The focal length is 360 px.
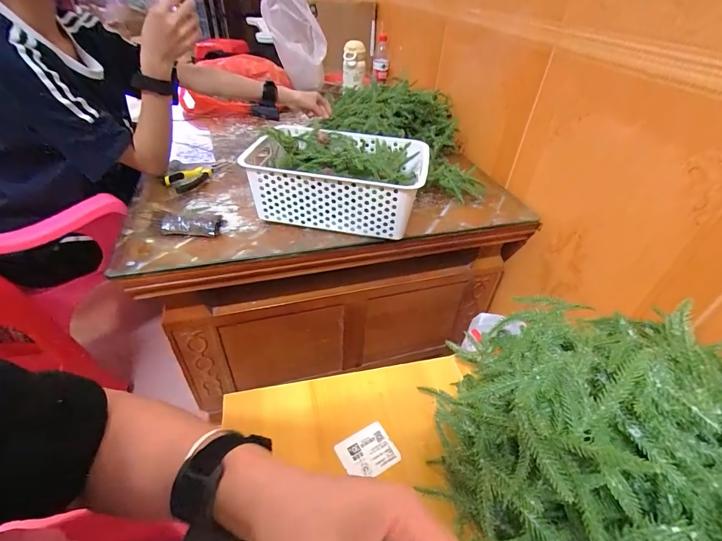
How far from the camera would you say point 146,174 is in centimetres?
76.4

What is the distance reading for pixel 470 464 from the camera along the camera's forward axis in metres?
0.329

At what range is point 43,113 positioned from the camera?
0.646 meters

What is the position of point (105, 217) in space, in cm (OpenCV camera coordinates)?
(-57.4, -11.9, 80.3)

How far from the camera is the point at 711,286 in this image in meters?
0.462

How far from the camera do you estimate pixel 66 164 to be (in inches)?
28.43

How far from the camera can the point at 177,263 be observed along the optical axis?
562 millimetres

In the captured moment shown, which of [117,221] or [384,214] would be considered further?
[117,221]

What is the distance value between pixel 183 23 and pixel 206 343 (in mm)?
585

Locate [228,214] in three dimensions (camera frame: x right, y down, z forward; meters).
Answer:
(-0.251, -0.107, 0.675)

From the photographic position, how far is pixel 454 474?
335 mm

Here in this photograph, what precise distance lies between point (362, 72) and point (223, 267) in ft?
3.546

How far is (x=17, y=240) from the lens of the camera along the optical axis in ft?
2.295

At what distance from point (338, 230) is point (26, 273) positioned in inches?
28.84

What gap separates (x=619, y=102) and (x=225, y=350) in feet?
2.726

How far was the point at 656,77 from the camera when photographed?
19.90 inches

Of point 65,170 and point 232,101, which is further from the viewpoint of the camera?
point 232,101

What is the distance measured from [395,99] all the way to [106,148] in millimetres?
667

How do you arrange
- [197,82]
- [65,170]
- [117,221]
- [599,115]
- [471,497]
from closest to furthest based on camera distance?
[471,497]
[599,115]
[65,170]
[117,221]
[197,82]

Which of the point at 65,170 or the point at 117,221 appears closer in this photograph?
the point at 65,170

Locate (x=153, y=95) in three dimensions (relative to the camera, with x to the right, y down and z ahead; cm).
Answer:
(-41.6, -35.3, 71.8)

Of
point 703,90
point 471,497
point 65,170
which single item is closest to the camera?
point 471,497

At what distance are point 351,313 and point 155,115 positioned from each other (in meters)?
0.613
